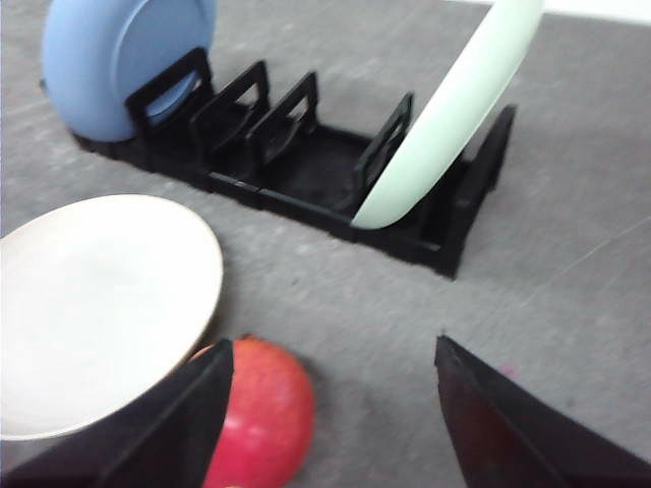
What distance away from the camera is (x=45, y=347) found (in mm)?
326

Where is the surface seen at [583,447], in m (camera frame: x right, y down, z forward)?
(0.040, 0.033, 0.074)

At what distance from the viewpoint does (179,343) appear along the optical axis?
31.2 cm

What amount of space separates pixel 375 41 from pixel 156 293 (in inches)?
16.59

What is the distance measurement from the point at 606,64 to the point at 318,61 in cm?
32.6

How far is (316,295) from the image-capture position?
1.118 feet

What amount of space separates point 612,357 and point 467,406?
0.246 meters

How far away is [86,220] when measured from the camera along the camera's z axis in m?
0.385

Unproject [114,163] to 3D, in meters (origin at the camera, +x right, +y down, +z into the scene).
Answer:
(-0.219, -0.079, 0.461)

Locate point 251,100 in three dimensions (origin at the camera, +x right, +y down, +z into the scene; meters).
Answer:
(-0.088, -0.152, 0.493)

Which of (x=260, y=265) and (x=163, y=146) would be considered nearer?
(x=260, y=265)

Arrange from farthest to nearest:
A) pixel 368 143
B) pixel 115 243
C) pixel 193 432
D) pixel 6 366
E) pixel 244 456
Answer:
1. pixel 368 143
2. pixel 115 243
3. pixel 6 366
4. pixel 244 456
5. pixel 193 432

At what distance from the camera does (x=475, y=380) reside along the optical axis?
99mm

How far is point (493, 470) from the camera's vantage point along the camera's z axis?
0.294 feet

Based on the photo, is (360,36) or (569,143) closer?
(569,143)

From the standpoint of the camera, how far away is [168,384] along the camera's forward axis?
0.316 ft

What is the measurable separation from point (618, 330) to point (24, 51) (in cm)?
77.6

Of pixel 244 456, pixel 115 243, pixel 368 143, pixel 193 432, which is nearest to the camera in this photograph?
pixel 193 432

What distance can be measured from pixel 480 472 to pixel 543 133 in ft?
1.362

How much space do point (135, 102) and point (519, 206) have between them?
0.336 metres

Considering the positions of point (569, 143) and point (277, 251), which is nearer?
point (277, 251)

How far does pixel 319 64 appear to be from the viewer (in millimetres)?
557

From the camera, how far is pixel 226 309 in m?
0.340
